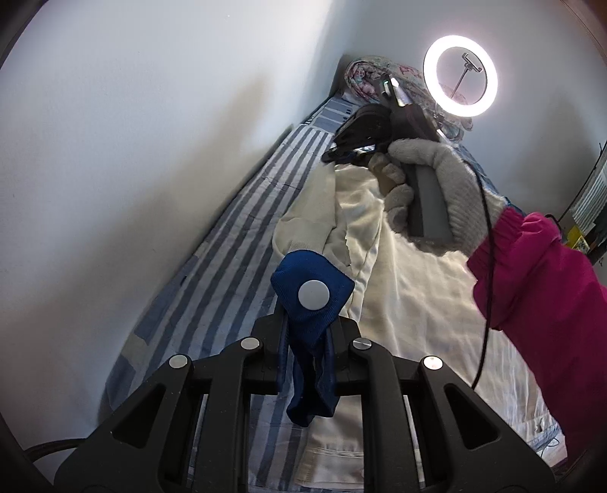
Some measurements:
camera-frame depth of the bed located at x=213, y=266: 25.8 centimeters
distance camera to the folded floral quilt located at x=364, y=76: 92.4 centimeters
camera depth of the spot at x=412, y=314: 26.9 centimeters
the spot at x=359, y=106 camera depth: 100.1 centimeters
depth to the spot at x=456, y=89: 49.6 centimeters
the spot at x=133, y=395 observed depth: 4.4 centimeters
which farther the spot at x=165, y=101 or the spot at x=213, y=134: the spot at x=213, y=134
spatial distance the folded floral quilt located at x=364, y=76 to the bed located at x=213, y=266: 114.0 centimeters
